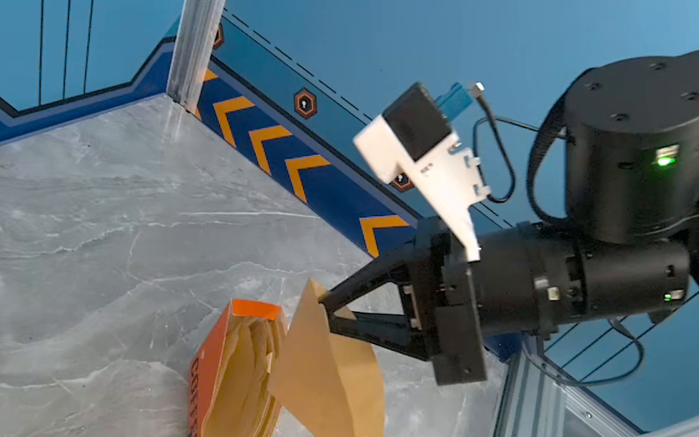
### How much farther off is the surface at <117, 82> than the surface at <583, 222>? Tell me briefly.
The gap is 51.5 centimeters.

### farther from camera: the surface at <46, 81> or the surface at <100, 337>? Tell me briefly.
It would be the surface at <46, 81>.

### i need the depth for the surface at <657, 398>
Tell me briefly.
75.2 centimeters, roughly.

### From the camera's viewpoint, is the surface at <63, 400> closer in than the surface at <382, 6>? Return a boolean.
true

### Distance between the surface at <657, 398> and the surface at <100, 337> please
Tell me briefly.
Around 80.5 centimeters, point to point.

